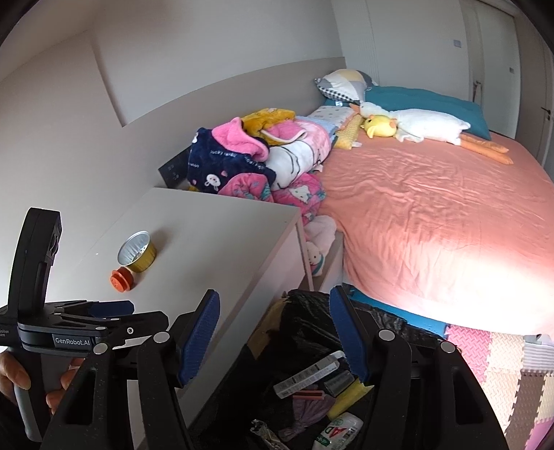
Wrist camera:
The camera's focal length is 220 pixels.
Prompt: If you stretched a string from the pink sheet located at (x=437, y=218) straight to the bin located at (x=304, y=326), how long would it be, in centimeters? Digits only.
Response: 62.0

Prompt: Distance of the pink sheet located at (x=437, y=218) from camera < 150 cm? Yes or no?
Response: yes

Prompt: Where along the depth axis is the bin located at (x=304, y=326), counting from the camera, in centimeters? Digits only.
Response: 40.1

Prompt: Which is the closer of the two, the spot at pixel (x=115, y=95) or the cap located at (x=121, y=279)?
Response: cap located at (x=121, y=279)

